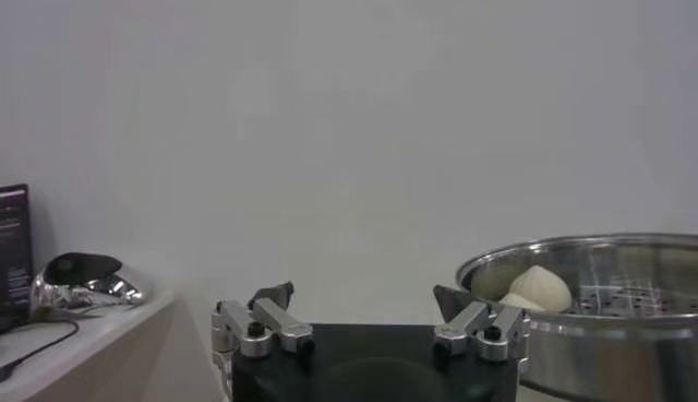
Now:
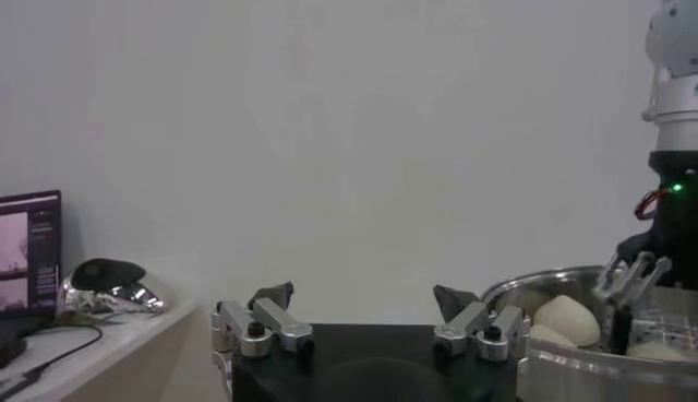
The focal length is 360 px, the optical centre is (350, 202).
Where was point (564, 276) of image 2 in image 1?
[537, 248]
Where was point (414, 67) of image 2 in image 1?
[387, 46]
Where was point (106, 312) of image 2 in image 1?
[83, 307]
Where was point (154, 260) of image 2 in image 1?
[130, 251]
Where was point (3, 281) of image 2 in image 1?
out of view
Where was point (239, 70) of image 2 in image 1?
[208, 53]
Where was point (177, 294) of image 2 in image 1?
[156, 284]
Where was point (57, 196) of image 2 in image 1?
[24, 190]
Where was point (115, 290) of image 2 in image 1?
[90, 283]
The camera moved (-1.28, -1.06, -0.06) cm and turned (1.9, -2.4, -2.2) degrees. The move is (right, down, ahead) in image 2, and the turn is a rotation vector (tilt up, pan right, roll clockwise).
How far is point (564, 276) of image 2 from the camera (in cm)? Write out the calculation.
In image 1: (537, 248)
Lens distortion: small
Without the rotation = (537, 248) rotated by (-1.9, 2.4, 2.2) degrees = (555, 269)
Parallax in x = 555 − 564 = -9 px, too small to triangulate
Depth ≈ 49.4 cm
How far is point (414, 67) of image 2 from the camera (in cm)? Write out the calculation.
In image 1: (387, 46)
Lens distortion: small
Without the rotation = (387, 46) rotated by (-1.9, 2.4, 2.2) degrees = (407, 61)
Parallax in x = 407 − 414 = -7 px, too small to triangulate
Depth ≈ 64.7 cm
